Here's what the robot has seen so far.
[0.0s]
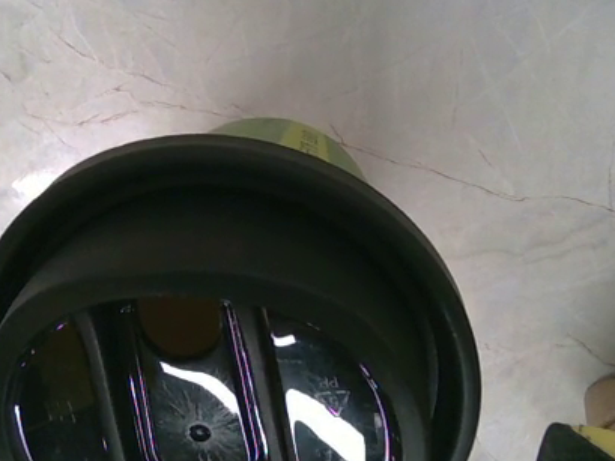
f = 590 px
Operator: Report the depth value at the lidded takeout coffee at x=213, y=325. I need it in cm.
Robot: 8.5cm
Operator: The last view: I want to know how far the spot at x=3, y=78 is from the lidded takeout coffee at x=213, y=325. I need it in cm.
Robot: 15.4cm
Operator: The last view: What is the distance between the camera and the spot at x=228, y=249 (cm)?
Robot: 8.0cm
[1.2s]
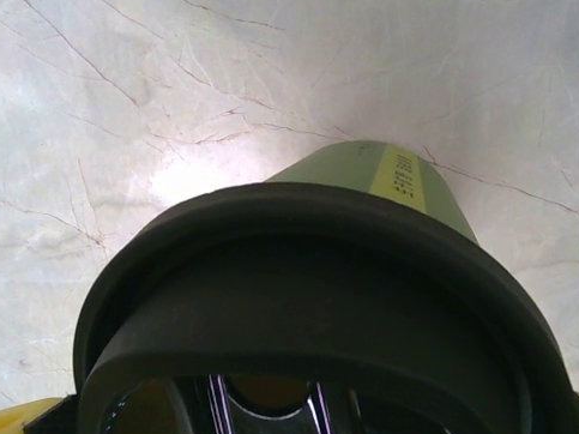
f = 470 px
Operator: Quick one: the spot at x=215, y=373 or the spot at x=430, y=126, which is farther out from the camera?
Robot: the spot at x=430, y=126
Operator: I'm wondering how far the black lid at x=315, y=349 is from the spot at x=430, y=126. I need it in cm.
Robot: 12.5cm
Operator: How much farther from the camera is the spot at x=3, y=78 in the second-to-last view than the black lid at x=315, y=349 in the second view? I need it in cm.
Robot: 13.4cm
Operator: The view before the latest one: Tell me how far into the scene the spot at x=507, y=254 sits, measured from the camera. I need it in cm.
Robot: 20.6cm
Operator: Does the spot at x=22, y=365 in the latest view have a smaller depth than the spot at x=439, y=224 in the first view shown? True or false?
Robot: false
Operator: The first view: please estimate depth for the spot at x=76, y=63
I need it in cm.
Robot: 18.8cm
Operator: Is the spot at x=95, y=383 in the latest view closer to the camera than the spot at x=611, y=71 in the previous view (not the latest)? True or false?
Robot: true
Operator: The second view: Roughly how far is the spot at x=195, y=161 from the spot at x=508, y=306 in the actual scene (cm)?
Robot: 14.4cm
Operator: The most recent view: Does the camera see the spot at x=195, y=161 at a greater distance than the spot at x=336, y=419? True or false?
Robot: true
